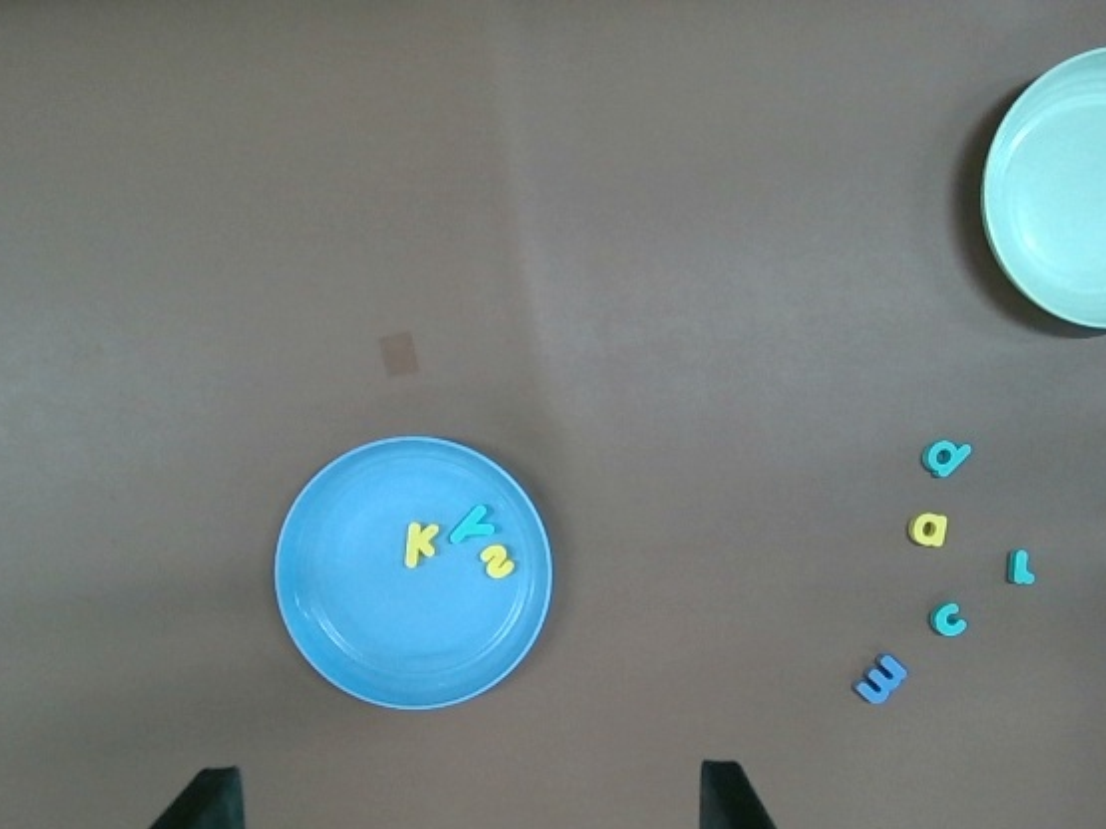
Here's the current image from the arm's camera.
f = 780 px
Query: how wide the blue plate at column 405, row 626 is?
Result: around 197 mm
